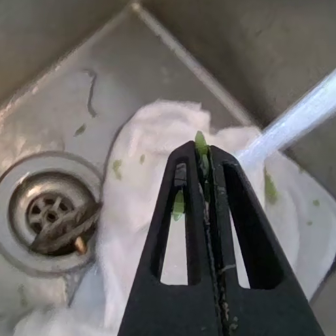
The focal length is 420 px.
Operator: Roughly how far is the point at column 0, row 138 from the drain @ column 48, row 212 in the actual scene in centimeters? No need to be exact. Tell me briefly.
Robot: About 9 cm.
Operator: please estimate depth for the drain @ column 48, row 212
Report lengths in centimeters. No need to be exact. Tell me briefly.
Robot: Close to 42 cm.
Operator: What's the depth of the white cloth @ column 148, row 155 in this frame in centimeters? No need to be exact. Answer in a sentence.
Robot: It's roughly 45 cm from the lens.
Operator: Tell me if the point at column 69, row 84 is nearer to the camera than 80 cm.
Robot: Yep
